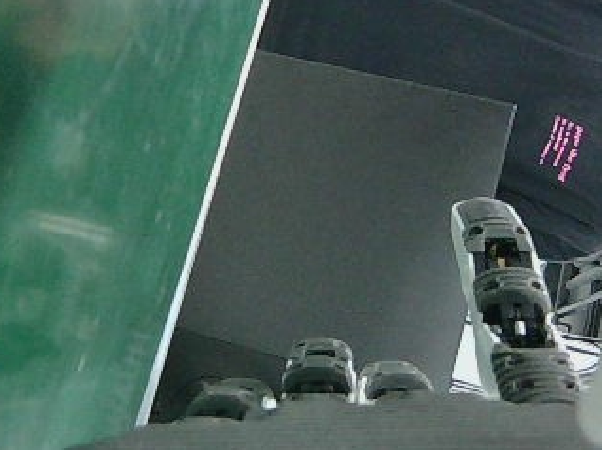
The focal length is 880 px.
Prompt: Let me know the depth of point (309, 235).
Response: 619 millimetres

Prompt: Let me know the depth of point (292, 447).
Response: 94 millimetres

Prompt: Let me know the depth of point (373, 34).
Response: 1352 millimetres

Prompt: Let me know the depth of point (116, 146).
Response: 175 millimetres

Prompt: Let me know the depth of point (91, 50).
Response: 146 millimetres

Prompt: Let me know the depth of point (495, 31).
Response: 1386 millimetres

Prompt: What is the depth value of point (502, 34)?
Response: 1385 millimetres

